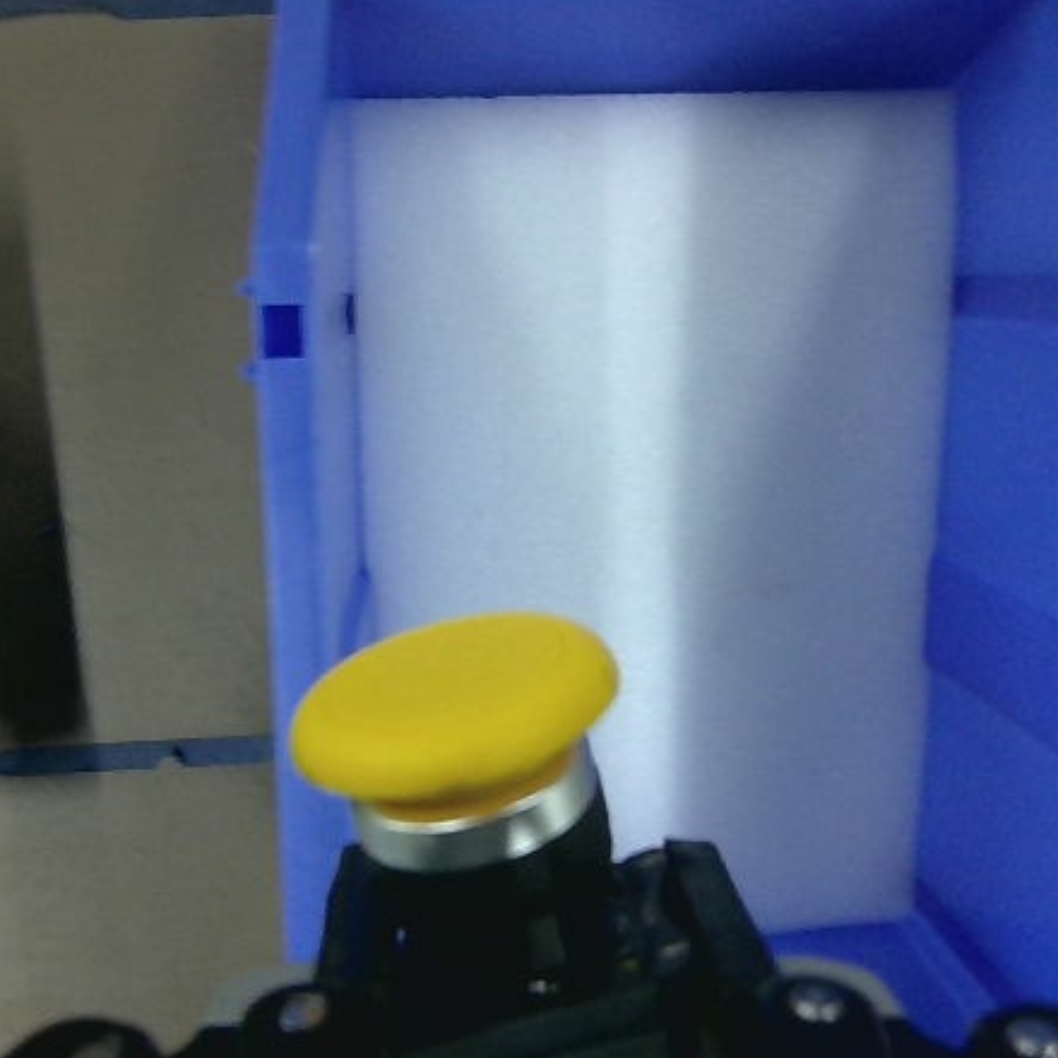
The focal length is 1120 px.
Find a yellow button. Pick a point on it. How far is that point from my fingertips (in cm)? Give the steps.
Where the fingertips would meet: pixel (527, 910), depth ≈ 16.0 cm
Yellow button: pixel (453, 717), depth ≈ 13.6 cm
Forward = object depth - fingertip depth = 13.6 - 16.0 = -2.4 cm
Right of the fingertips ≈ -1.1 cm
Down from the fingertips ≈ -3.2 cm
Total distance = sqrt(forward^2 + right^2 + down^2) = sqrt((-2.4)^2 + (-1.1)^2 + (-3.2)^2) = 4.1 cm
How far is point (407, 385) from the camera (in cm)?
32.5
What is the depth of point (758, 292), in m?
0.32
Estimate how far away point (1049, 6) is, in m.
0.27
